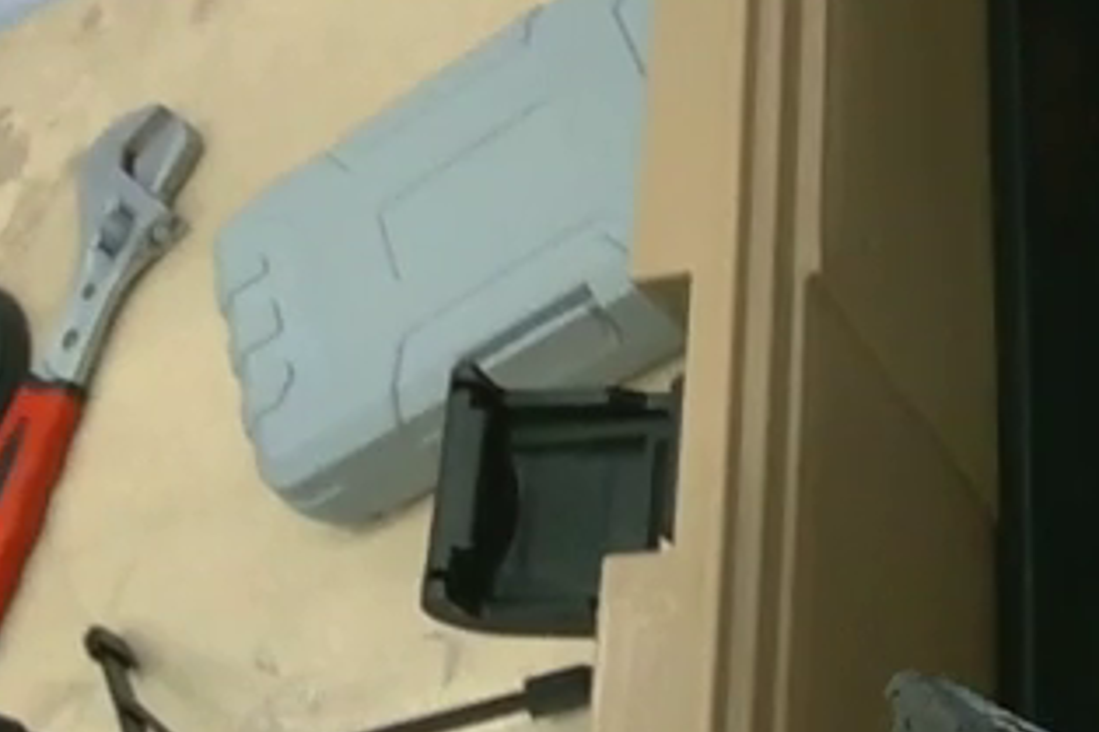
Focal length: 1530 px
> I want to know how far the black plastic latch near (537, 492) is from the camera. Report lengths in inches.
11.7 in
